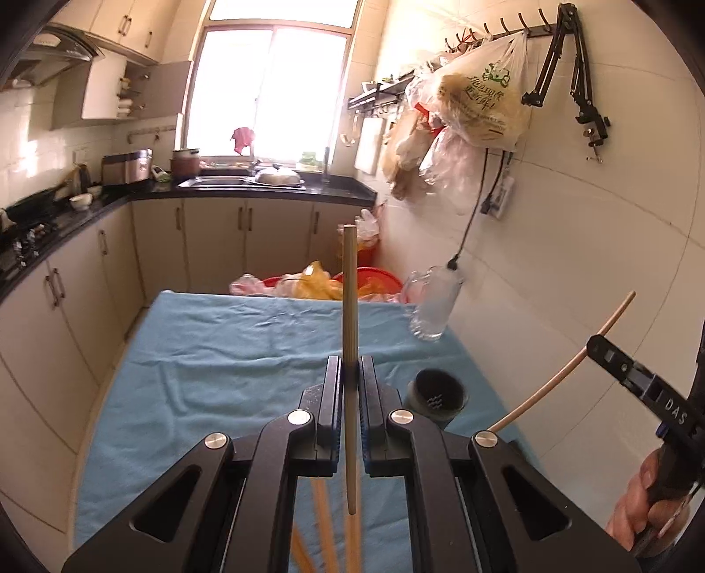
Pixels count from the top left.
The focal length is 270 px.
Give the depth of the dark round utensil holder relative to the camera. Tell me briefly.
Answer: Approximately 360 millimetres.
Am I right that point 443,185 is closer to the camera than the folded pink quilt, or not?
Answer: I can't find the folded pink quilt in this picture.
